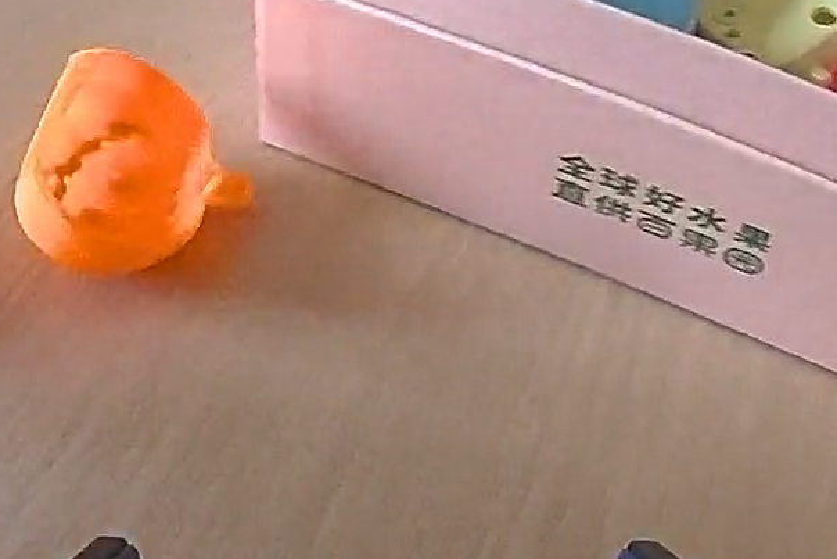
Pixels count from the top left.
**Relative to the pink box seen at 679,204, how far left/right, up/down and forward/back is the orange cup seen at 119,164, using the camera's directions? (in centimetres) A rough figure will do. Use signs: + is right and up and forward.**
-12, +1, +0

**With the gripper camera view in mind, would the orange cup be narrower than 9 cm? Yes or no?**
Yes.

